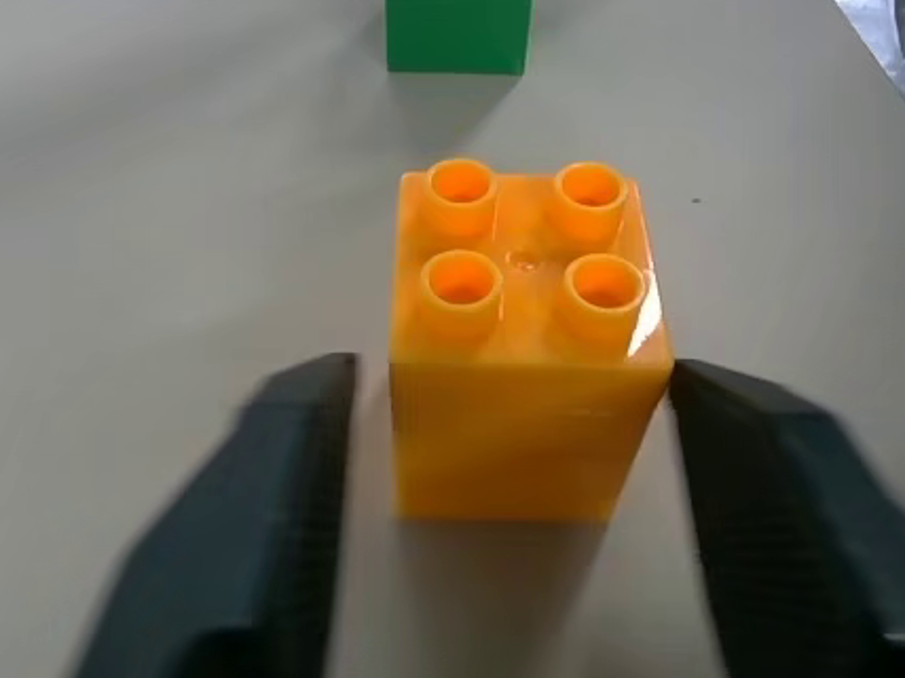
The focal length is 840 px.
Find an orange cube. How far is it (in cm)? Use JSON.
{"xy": [529, 341], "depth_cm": 9.4}
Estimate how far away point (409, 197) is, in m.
0.109
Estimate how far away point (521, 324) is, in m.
0.095
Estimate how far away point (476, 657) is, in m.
0.102
